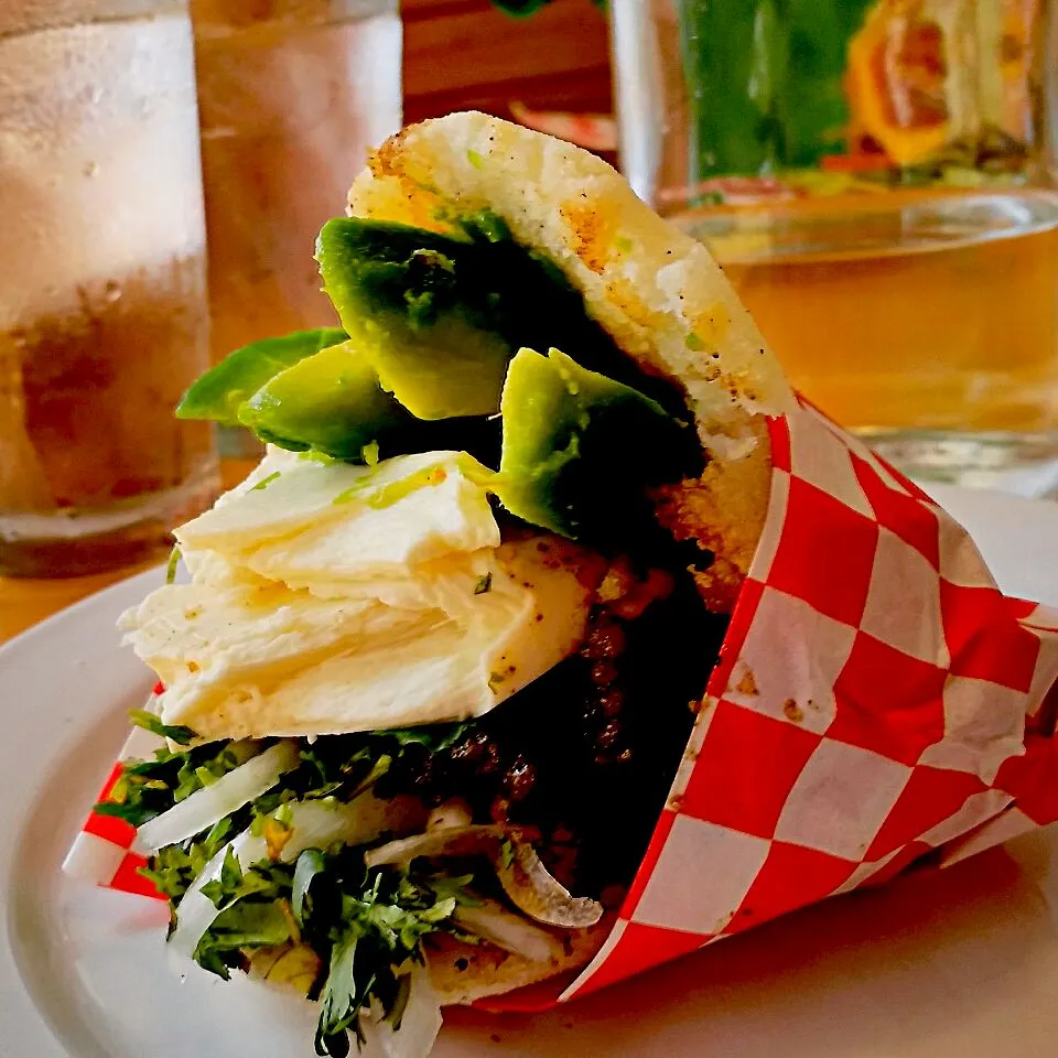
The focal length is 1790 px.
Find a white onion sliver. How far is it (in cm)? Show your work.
Pixel: (301, 839)
Opposite edges: (169, 938), (413, 799)
Size in pixels = sqrt((413 - 169)**2 + (938 - 799)**2) = 281 px
Actual size ~ 3.3 cm
Depth = focal length * actual size / size in pixels = 1790 * 3.3 / 281 = 21.0 cm
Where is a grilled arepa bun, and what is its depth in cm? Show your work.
Pixel: (646, 324)
Opposite edges: (573, 146), (593, 952)
Size in pixels = sqrt((593 - 573)**2 + (952 - 146)**2) = 806 px
Actual size ~ 8.9 cm
Depth = focal length * actual size / size in pixels = 1790 * 8.9 / 806 = 19.8 cm
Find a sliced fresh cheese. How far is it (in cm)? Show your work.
Pixel: (356, 604)
Opposite edges: (125, 630), (597, 571)
Size in pixels = sqrt((597 - 125)**2 + (630 - 571)**2) = 476 px
Actual size ~ 5.5 cm
Depth = focal length * actual size / size in pixels = 1790 * 5.5 / 476 = 20.7 cm
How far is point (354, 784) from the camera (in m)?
0.208
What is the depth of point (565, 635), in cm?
20.6
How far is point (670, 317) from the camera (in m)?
0.193
